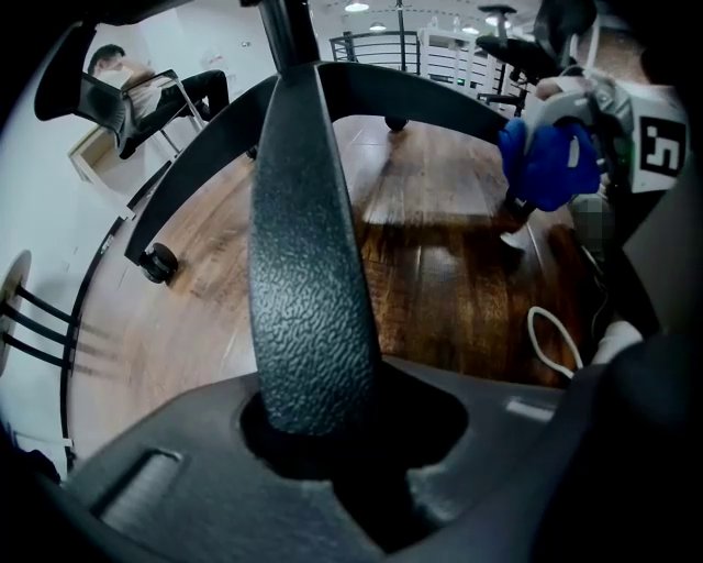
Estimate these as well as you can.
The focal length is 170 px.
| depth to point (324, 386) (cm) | 6.2 |
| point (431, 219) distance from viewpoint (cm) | 18.1 |
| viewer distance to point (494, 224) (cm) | 17.0 |
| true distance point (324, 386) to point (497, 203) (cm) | 30.3 |
